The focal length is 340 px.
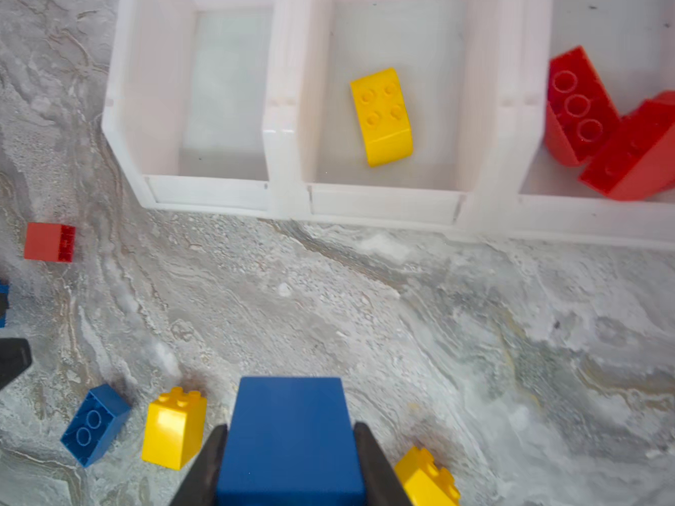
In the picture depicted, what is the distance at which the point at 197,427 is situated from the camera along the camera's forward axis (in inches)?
9.83

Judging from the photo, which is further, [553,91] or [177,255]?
[177,255]

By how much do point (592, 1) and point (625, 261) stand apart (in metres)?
0.17

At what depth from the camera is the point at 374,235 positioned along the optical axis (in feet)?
0.85

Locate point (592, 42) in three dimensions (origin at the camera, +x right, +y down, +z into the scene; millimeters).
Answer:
(168, -133, 254)

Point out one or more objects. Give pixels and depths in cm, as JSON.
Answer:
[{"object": "blue lego", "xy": [290, 457], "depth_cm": 7.7}, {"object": "yellow lego", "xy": [383, 116], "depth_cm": 24.3}, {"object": "containers", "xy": [207, 190], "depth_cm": 23.2}]

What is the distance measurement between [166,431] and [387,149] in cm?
24.6

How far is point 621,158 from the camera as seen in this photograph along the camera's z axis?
213mm

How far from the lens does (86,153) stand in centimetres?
29.0

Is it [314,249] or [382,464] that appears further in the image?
[314,249]

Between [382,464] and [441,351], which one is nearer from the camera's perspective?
[382,464]

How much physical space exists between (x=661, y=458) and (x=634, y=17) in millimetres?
262

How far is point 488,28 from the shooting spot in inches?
8.34

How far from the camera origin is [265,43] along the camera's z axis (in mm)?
278

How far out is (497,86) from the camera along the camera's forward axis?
0.19 metres

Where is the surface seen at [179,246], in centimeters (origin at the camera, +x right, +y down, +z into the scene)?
(-13.5, -0.5, 27.4)

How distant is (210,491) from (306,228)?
208 mm

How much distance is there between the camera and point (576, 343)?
24.5 cm
